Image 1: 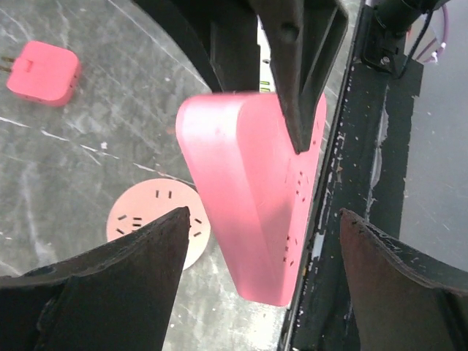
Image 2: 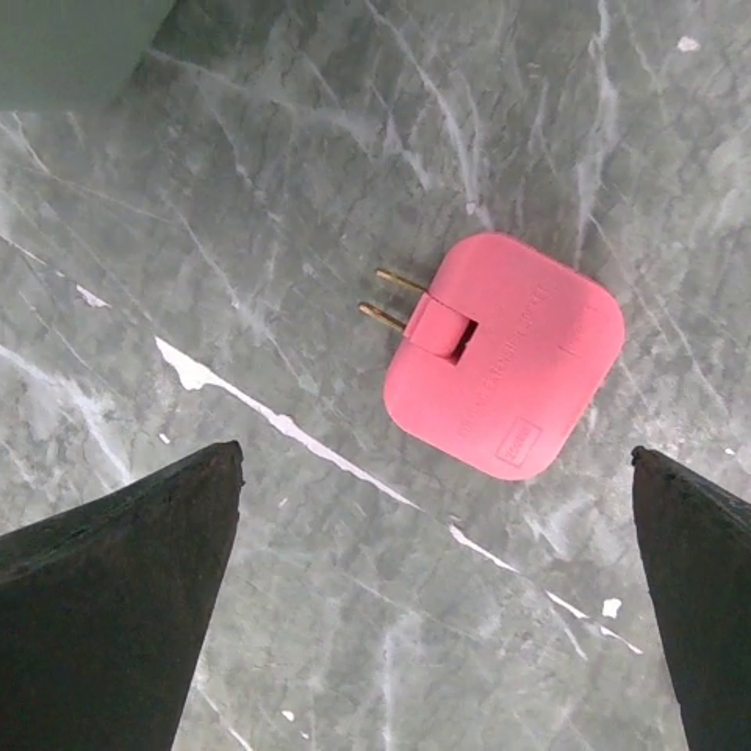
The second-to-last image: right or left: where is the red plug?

Left.

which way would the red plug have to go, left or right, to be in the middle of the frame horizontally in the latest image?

Left.

